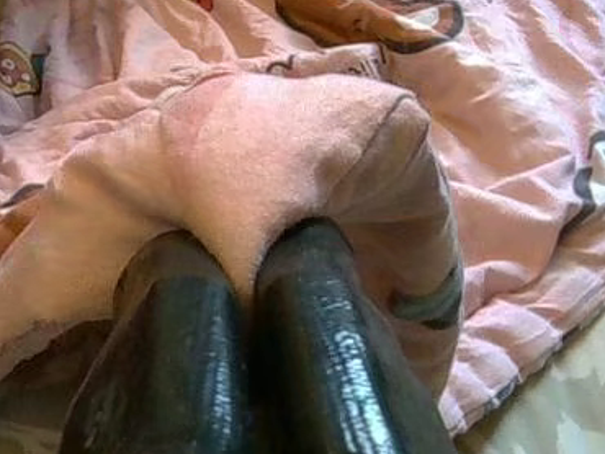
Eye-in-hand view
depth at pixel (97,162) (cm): 10.1
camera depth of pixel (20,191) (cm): 42.6
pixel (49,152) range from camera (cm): 48.5
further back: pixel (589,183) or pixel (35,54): pixel (35,54)
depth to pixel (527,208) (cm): 45.9
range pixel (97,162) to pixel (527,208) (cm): 40.1
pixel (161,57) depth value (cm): 60.2
